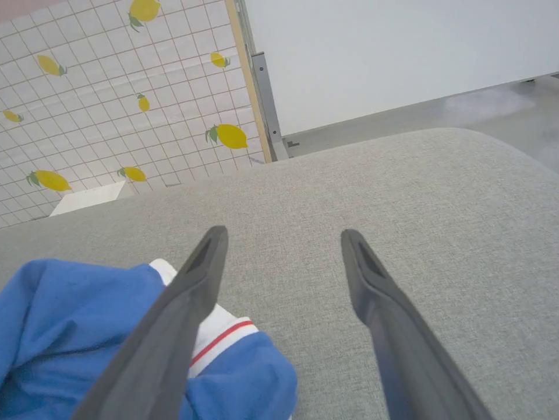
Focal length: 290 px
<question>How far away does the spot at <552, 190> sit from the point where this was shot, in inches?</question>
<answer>Approx. 10.8 in.</answer>
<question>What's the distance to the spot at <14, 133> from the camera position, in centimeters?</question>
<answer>Approx. 77.1 cm.</answer>
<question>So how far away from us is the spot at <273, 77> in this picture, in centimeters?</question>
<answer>Approx. 94.7 cm.</answer>
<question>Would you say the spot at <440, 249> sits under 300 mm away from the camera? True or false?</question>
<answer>True.</answer>
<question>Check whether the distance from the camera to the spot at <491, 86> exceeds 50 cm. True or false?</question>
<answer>True.</answer>
